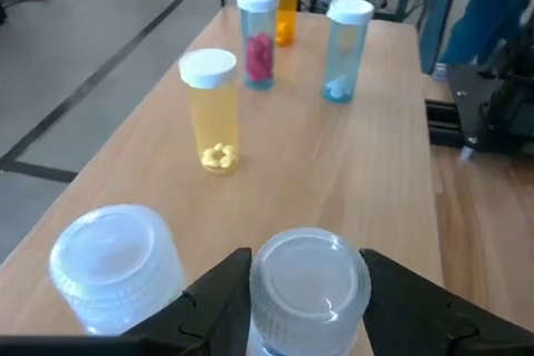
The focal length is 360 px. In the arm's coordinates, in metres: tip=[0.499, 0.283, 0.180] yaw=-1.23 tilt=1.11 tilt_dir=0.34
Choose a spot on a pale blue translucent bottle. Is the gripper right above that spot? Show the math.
Pale blue translucent bottle: pixel (354, 20)
Spot straight below the gripper: (311, 266)
Gap right in the image ≈ 0.037 m
Gap up in the image ≈ 0.173 m
Image right, in the arm's axes = (cos(yaw), sin(yaw)) = (cos(-1.23), sin(-1.23)) = (0.334, -0.942)
Image up, in the arm's axes = (-sin(yaw), cos(yaw)) = (0.942, 0.334)
Move = gap right × image right + gap up × image up = 0.037 × (0.334, -0.942) + 0.173 × (0.942, 0.334) = (0.175, 0.023) m
New position = tip + move = (0.499, 0.283) + (0.175, 0.023) = (0.674, 0.306) m
Distance to move = √(0.175² + 0.023²) = 0.177 m
Lined up (within 0.02 m)? 0.177 ≥ 0.02, so no
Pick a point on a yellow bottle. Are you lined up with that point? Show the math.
Yellow bottle: pixel (207, 65)
Spot straight below the gripper: (311, 266)
Gap right in the image ≈ -0.043 m
Gap up in the image ≈ 0.101 m
Image right, in the arm's axes = (cos(yaw), sin(yaw)) = (cos(-1.23), sin(-1.23)) = (0.334, -0.942)
Image up, in the arm's axes = (-sin(yaw), cos(yaw)) = (0.942, 0.334)
Move = gap right × image right + gap up × image up = -0.043 × (0.334, -0.942) + 0.101 × (0.942, 0.334) = (0.081, 0.074) m
New position = tip + move = (0.499, 0.283) + (0.081, 0.074) = (0.580, 0.357) m
Distance to move = √(0.081² + 0.074²) = 0.110 m
Lined up (within 0.02 m)? 0.110 ≥ 0.02, so no
